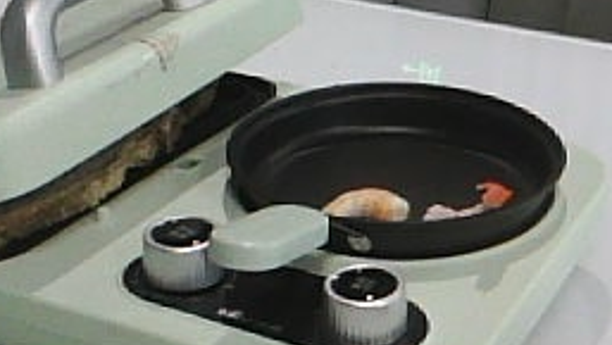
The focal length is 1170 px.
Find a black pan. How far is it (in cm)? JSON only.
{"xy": [417, 139], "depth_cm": 63.2}
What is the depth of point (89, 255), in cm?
50.6
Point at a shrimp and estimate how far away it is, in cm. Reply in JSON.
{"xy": [370, 203], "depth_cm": 54.4}
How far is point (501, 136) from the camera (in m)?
0.612
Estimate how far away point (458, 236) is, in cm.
50.9
